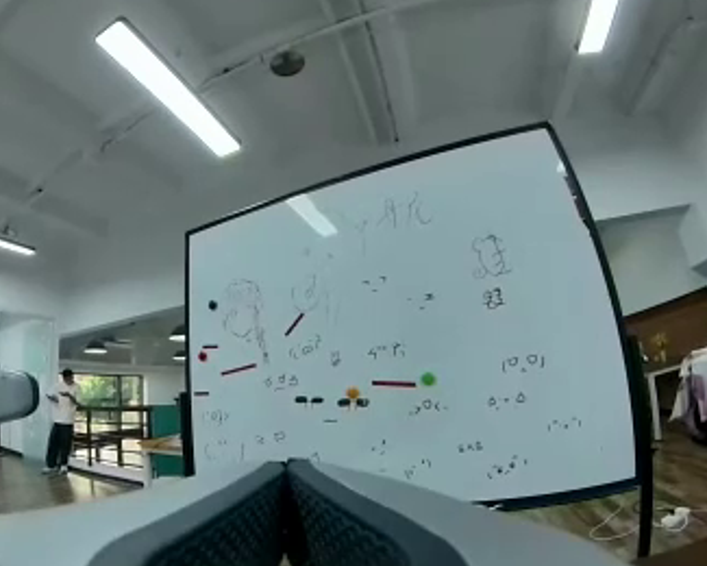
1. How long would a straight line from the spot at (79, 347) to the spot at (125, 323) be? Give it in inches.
Somewhere around 60.2 inches.
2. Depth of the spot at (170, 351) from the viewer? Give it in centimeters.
Maybe 419.8 centimeters.
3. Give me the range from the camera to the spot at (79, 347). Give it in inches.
I'd estimate 168.6 inches.
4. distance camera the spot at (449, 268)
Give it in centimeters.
Roughly 81.8 centimeters from the viewpoint.
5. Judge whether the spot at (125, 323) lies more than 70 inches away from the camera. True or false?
True
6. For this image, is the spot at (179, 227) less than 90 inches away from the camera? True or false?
False
